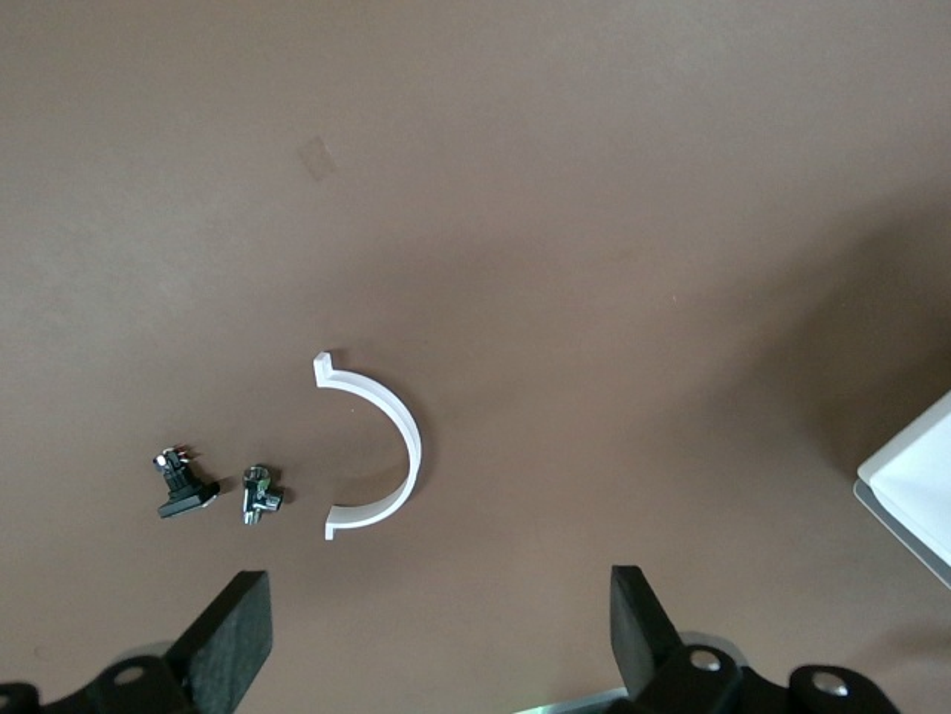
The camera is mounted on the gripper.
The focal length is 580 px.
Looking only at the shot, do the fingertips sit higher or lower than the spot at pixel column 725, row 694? In the shot, the fingertips appear higher than the spot at pixel column 725, row 694.
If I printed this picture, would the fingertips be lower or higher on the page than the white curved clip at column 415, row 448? In the picture, the fingertips appear lower than the white curved clip at column 415, row 448.
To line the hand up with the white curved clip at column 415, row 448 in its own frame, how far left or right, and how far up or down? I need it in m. The sideways and vertical offset from the gripper's axis to the white curved clip at column 415, row 448 is 0.051 m to the left and 0.049 m down.
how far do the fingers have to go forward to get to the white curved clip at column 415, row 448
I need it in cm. It's 36.9 cm.
